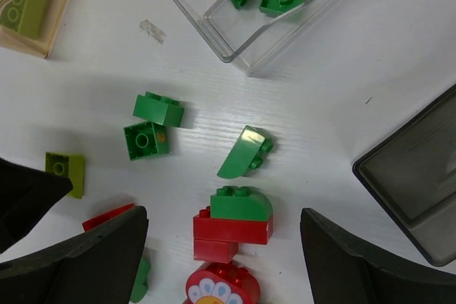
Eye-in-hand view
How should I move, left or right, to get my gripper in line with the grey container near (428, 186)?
right
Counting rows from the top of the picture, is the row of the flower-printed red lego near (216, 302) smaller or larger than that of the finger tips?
larger
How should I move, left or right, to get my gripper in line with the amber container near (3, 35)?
left
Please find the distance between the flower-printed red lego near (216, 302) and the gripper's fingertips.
142 millimeters
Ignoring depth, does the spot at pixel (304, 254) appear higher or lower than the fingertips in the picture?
lower
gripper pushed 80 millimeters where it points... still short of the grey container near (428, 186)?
nope
